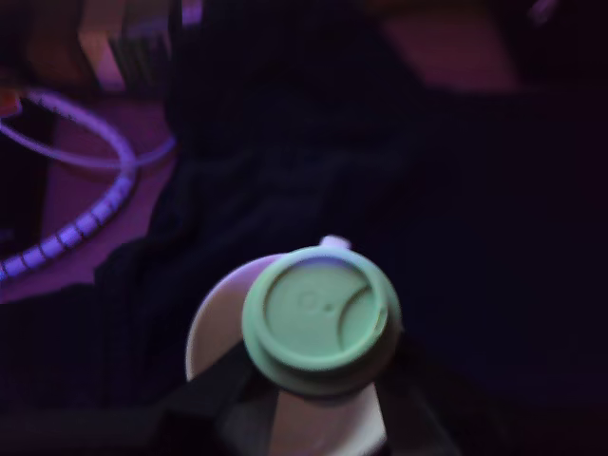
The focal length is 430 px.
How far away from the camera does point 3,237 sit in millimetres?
265

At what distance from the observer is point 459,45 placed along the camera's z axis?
14.79 inches

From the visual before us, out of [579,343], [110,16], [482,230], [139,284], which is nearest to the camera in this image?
[139,284]

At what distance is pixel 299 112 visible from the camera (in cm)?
29.8

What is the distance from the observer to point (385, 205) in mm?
266

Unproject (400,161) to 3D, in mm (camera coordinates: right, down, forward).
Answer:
(61, -46, 278)

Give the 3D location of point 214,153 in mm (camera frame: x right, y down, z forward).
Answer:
(-57, -48, 263)

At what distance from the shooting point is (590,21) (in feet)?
1.24

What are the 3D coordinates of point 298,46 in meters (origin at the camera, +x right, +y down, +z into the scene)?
(-0.006, -0.132, 0.304)

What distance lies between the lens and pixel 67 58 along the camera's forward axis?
0.31m

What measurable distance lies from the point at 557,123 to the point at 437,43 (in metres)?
0.13

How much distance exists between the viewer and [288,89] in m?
0.31

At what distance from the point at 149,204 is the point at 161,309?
0.11 metres

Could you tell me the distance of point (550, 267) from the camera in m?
0.26

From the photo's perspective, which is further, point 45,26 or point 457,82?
point 457,82

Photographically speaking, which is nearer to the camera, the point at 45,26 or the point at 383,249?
the point at 383,249

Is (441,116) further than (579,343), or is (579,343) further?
(441,116)

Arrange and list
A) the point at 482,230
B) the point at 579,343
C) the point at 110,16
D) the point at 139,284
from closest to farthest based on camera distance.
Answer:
the point at 139,284 < the point at 579,343 < the point at 482,230 < the point at 110,16

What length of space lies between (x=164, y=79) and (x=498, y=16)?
301 millimetres

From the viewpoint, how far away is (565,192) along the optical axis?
11.32 inches

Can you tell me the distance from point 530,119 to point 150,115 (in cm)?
28.4

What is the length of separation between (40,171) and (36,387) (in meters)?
0.16

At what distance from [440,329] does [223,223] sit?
0.13m
